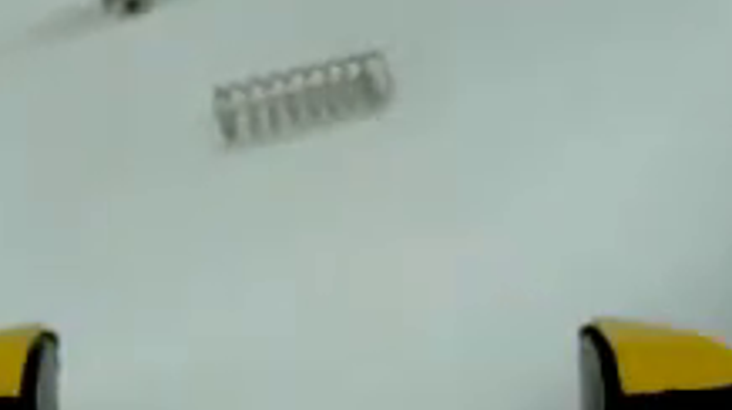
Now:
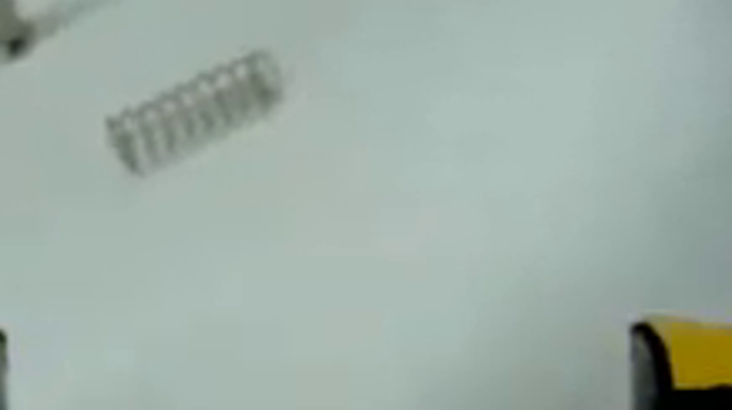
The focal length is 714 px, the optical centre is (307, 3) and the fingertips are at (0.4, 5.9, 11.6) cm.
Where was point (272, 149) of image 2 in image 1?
[373, 152]
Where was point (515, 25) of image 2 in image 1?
[617, 76]
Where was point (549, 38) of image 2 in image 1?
[646, 94]
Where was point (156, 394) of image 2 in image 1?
[220, 388]
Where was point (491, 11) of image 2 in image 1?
[597, 59]
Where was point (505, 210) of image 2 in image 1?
[584, 247]
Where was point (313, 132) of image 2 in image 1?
[416, 143]
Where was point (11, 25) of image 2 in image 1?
out of view
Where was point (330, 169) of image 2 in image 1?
[424, 177]
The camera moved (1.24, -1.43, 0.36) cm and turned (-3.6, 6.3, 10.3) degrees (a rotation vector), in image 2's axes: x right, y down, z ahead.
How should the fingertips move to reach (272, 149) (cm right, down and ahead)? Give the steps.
In image 1: (373, 152)
Lens distortion: small
Without the rotation = (373, 152) rotated by (3.6, -6.3, -10.3) degrees = (316, 98)
Parallax in y = 98 - 149 = -51 px
Pixels from centre = 98 - 3 = 95 px
Depth = (focal length * move down - pixels from centre * move ahead) / parallax = (714 * (-1.43) - 95 * 0.36) / (-51) = (-1021.02 - 34.2) / (-51) = -1055.22 / (-51) = 20.7 cm
Right of the camera = (x - centre x) * depth / focal length = (272 - 307) * 20.7 / 714 = -1.0 cm
Down from the camera = (y - centre y) * depth / focal length = (149 - 3) * 20.7 / 714 = 4.2 cm
Offset = (right, down, depth) - fingertips = (-1.0, 4.2, 20.7) - (0.4, 5.9, 11.6) = (-1.4, -1.7, 9.1) cm
If I closed now, would that point be between the fingertips? no
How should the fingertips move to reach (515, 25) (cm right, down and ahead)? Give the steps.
In image 1: (617, 76)
Lens distortion: noticeable, but triangulation still works here
Without the rotation = (617, 76) rotated by (3.6, -6.3, -10.3) degrees = (531, -18)
Parallax in y = -18 - 25 = -43 px
Pixels from centre = -18 - 3 = -21 px
Depth = (focal length * move down - pixels from centre * move ahead) / parallax = (714 * (-1.43) - (-21) * 0.36) / (-43) = (-1021.02 - (-7.56)) / (-43) = -1013.46 / (-43) = 23.6 cm
Right of the camera ~ 7.1 cm
Down from the camera ~ 0.7 cm
Offset = (right, down, depth) - fingertips = (7.1, 0.7, 23.6) - (0.4, 5.9, 11.6) = (6.7, -5.2, 12.0) cm
If I closed now, would that point be between the fingertips? no
